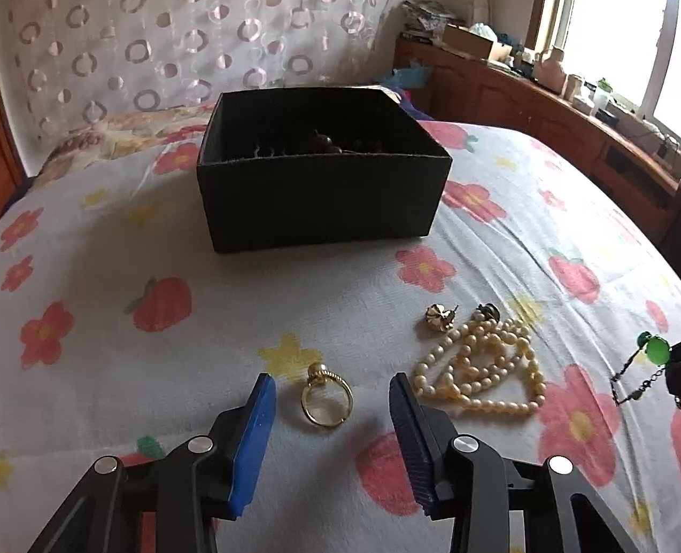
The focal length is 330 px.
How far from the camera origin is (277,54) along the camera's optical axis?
161.0 cm

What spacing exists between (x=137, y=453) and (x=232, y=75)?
203.0 centimetres

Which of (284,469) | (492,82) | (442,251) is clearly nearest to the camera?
(284,469)

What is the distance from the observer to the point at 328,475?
10.4 centimetres

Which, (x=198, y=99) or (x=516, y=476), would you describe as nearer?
(x=516, y=476)

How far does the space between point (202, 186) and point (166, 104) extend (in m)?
1.950

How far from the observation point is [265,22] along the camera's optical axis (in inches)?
56.15

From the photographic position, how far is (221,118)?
207 mm

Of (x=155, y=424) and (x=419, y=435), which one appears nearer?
(x=419, y=435)

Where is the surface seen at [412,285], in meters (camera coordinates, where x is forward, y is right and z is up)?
(0.171, 0.038, -0.005)

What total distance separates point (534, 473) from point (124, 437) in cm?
14.6

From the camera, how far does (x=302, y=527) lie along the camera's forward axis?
0.089 metres

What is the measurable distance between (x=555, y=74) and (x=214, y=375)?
1.811 m

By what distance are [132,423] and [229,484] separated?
7.4 cm

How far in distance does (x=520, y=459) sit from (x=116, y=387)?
180mm

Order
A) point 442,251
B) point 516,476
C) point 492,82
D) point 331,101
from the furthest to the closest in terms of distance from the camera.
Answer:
point 492,82
point 331,101
point 442,251
point 516,476

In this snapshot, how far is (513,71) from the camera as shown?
1.280 m

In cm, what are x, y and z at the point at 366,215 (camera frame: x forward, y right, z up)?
(17.6, 1.4, 3.3)

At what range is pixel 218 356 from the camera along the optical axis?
13.3 centimetres

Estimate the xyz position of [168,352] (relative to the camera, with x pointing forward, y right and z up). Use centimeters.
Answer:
(13.1, -7.8, -3.3)

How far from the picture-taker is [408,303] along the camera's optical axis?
0.163 metres

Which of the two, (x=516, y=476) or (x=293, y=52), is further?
(x=293, y=52)

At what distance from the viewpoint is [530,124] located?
1.182m
